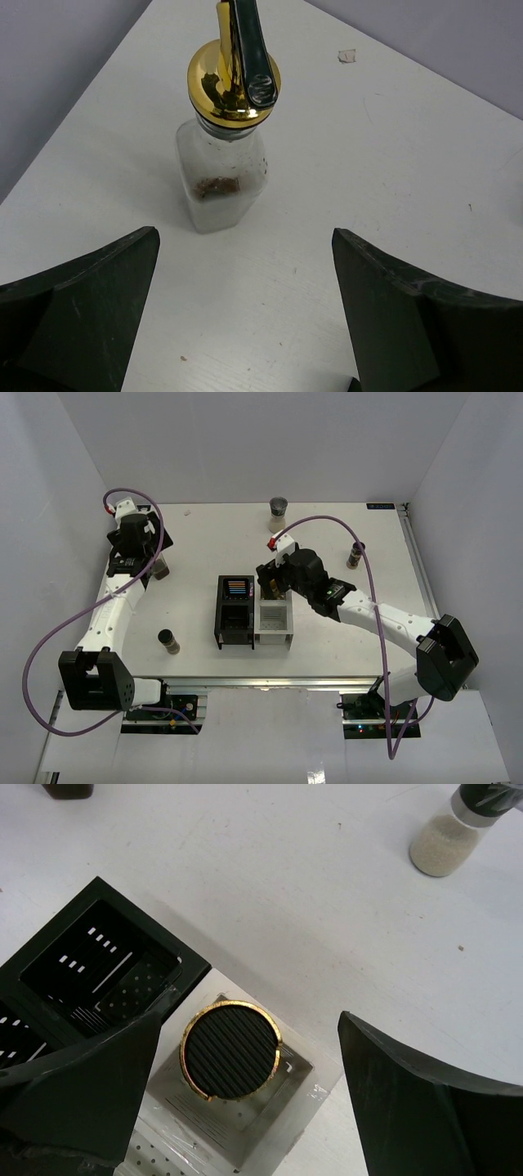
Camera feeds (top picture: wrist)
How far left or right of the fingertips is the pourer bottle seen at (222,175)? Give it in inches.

Maybe 0.5 inches left.

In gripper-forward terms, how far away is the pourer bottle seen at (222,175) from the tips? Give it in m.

Still 0.042 meters.

